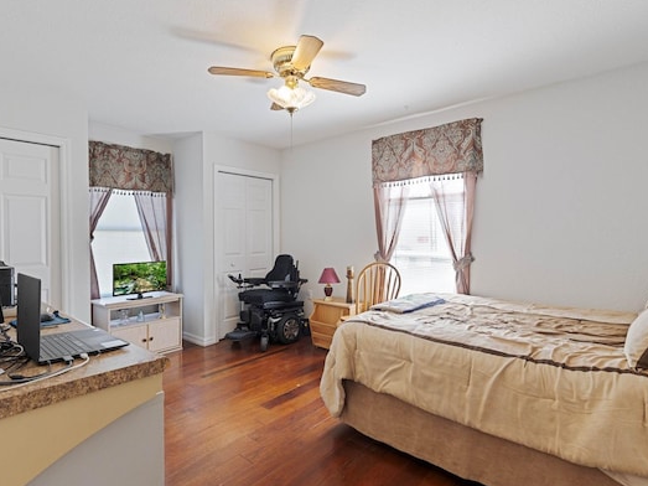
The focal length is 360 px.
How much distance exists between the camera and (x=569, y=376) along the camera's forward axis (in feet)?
5.37

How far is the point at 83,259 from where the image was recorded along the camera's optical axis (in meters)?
3.45

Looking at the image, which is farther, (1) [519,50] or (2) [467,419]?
(1) [519,50]

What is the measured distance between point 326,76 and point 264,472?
2.71 meters

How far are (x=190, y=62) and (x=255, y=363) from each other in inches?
109

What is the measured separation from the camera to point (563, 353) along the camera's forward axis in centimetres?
178

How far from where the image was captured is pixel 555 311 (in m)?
2.67

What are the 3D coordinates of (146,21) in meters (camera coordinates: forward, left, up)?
(2.08, 1.03, 1.29)

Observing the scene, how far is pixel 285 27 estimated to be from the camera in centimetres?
215

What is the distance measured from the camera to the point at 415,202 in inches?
153

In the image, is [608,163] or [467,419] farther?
[608,163]

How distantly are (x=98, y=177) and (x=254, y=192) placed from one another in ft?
5.95

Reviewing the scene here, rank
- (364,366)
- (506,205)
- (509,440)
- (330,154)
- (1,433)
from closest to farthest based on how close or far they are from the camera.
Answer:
1. (1,433)
2. (509,440)
3. (364,366)
4. (506,205)
5. (330,154)

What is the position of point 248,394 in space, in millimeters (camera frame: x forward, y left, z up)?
(2988, 619, -1241)

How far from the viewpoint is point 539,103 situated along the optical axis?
306 cm

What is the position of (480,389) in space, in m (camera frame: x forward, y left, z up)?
(1.83, -0.79, -0.74)

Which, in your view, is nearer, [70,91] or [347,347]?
[347,347]

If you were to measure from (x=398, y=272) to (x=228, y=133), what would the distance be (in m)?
2.60

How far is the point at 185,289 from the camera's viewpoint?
4.57 meters

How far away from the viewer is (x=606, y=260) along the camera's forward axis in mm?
2789

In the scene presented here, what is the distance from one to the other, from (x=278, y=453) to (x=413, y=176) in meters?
2.80

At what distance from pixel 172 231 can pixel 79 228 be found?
125 centimetres

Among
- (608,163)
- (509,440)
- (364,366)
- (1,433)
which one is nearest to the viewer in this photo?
(1,433)
